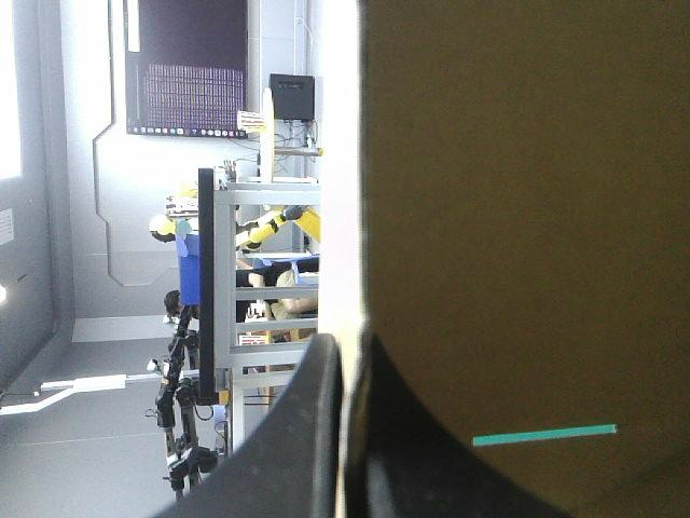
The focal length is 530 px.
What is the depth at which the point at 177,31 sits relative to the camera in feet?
15.325

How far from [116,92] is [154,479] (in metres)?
3.160

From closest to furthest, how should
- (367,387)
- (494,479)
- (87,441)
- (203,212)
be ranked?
(494,479) < (367,387) < (203,212) < (87,441)

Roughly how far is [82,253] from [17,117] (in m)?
1.305

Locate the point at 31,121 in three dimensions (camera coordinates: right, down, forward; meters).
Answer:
(-2.539, -0.911, 4.430)

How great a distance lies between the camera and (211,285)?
70.02 inches

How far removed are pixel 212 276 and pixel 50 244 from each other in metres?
3.727

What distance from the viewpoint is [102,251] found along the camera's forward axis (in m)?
4.942

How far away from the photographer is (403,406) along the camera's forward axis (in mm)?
85

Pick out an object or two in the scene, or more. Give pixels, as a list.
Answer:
- board (518, 216)

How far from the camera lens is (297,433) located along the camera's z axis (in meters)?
0.078

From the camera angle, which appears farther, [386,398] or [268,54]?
[268,54]

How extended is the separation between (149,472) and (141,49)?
337.7 cm

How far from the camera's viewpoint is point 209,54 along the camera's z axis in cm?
477.0

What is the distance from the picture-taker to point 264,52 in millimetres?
4898

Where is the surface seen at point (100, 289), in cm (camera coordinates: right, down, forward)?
(-223.6, 53.8, 500.7)

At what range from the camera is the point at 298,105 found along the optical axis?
4.957 metres
